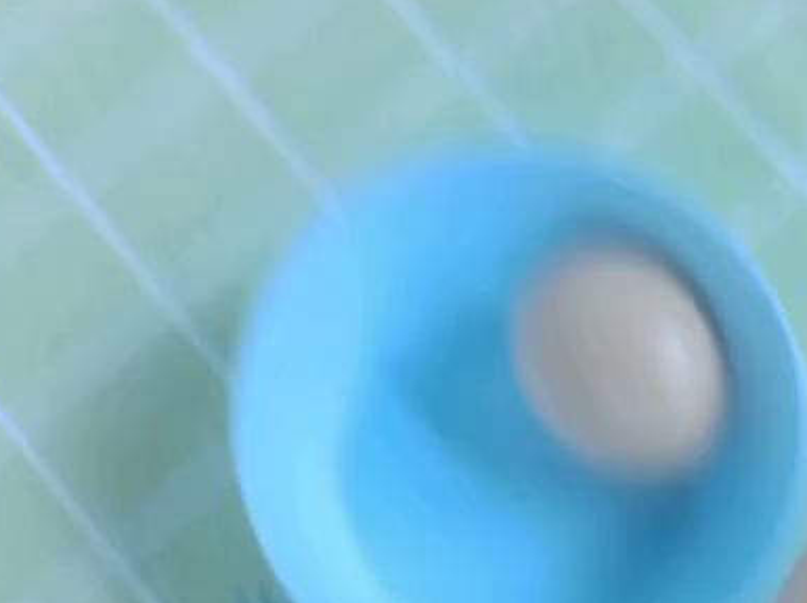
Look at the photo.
- What's the range from the camera to the egg near (619, 354)?
A. 0.15 m
B. 0.08 m
C. 0.04 m
D. 0.28 m
- D
- Please compute the straight-line distance between the egg near (619, 354) and the light-blue bowl near (493, 578).
A. 0.06 m
B. 0.03 m
C. 0.02 m
D. 0.13 m
- A
- 0.088 m wide hole, the egg near (619, 354) pass or not
A. Yes
B. No
- A
